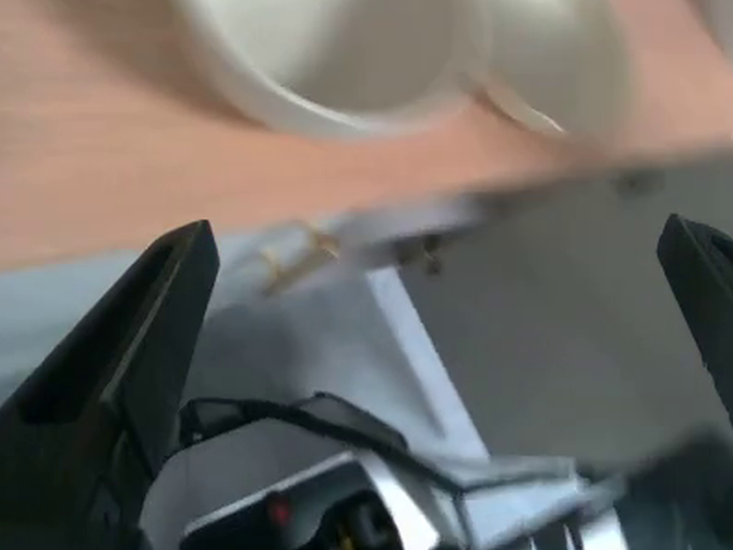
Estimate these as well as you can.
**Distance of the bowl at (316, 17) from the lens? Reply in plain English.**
The distance from the camera to the bowl at (316, 17) is 31.8 centimeters.

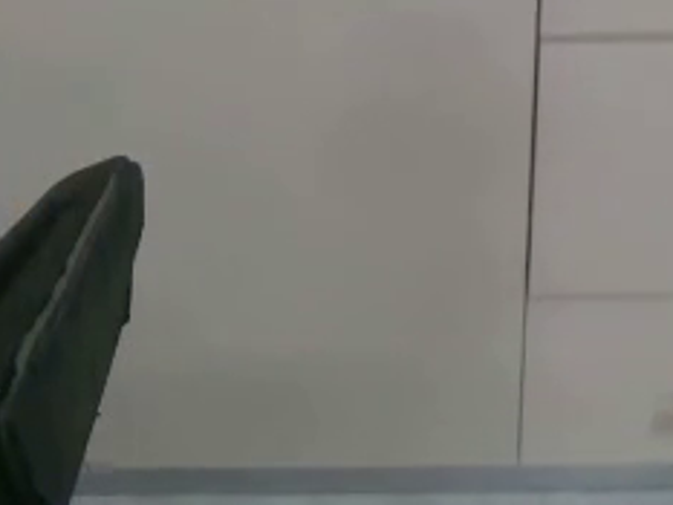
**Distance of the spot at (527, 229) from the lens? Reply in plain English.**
The distance from the camera to the spot at (527, 229) is 65.2 centimeters.

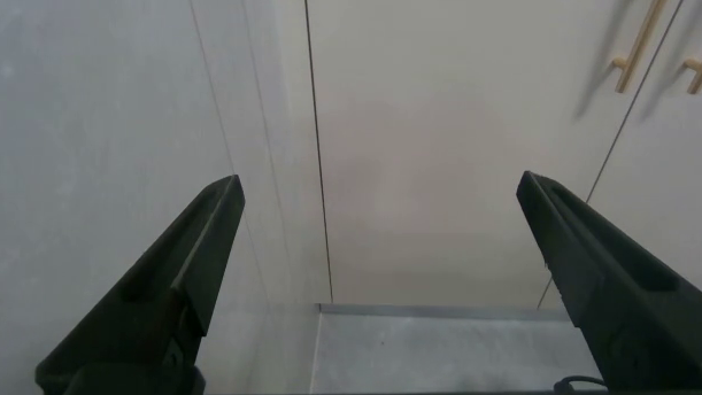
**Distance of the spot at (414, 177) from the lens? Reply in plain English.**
The distance from the camera to the spot at (414, 177) is 52.1 centimeters.

